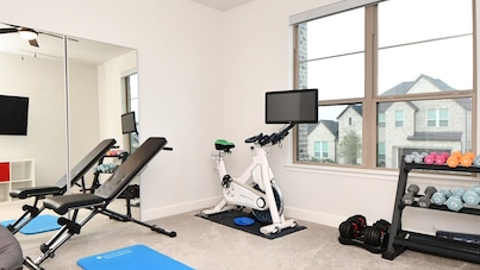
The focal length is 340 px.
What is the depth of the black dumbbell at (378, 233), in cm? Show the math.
Edges: (380, 219), (380, 252)
True size ≈ 28.9 cm
Size in the image = 252 - 219 = 33 px
Distance = focal length · true size / size in the image = 340 · 28.9 / 33 = 297.8 cm
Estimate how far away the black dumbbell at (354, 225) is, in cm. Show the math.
Edges: (339, 225), (367, 225)
True size ≈ 26.2 cm
Size in the image = 367 - 339 = 28 px
Distance = focal length · true size / size in the image = 340 · 26.2 / 28 = 318.1 cm
